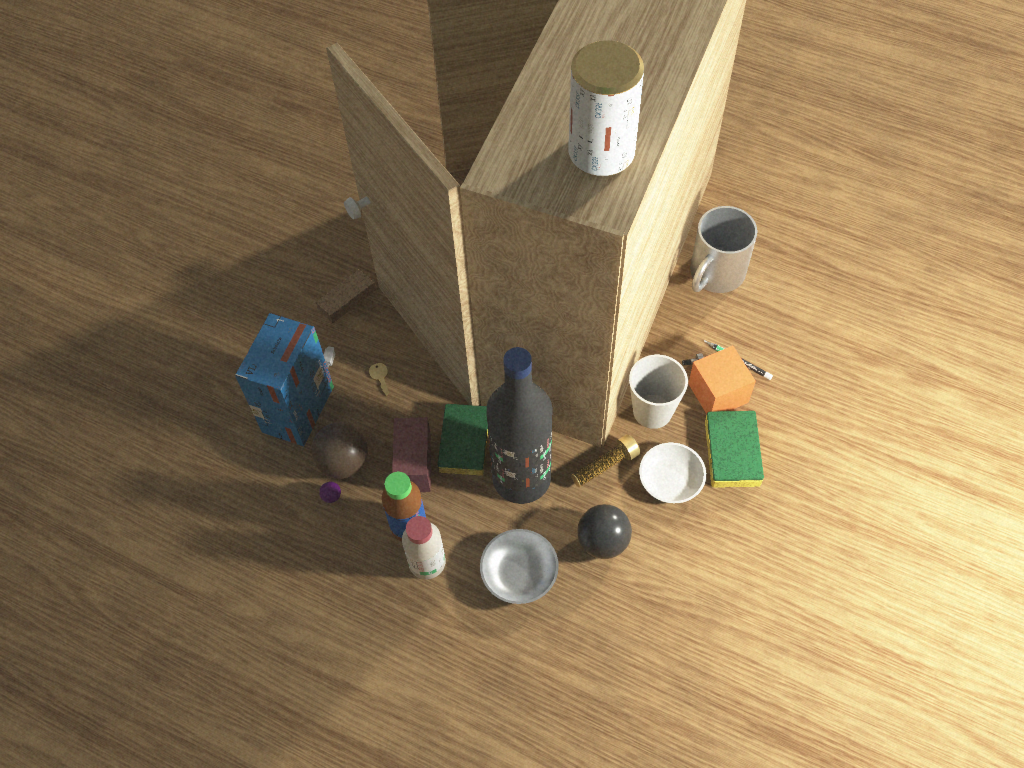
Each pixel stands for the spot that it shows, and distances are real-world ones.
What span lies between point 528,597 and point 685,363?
1.274 feet

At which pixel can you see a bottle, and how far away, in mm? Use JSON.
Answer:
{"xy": [520, 432], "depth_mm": 1294}

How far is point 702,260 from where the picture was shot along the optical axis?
156.8 centimetres

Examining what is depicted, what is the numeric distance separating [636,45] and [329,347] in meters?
0.605

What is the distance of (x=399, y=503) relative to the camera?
1349 mm

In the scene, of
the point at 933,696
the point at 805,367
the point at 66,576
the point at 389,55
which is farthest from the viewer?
the point at 389,55

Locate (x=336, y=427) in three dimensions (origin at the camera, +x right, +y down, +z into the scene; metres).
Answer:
(-0.221, 0.055, 1.445)

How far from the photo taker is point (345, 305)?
1592 millimetres

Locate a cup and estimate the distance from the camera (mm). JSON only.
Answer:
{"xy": [656, 388], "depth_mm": 1518}

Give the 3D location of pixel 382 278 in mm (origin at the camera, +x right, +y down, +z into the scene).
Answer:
(-178, -145, 1576)

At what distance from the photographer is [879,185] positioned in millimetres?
1696

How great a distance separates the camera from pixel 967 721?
4.329 ft

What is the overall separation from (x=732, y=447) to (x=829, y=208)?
43.9cm

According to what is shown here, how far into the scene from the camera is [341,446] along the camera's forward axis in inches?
56.31

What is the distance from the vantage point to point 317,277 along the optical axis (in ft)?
5.375

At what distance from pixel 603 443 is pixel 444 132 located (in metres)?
0.511

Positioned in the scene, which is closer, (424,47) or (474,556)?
(474,556)

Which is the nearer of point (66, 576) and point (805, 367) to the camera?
point (66, 576)

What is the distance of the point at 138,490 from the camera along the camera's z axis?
1.483 meters
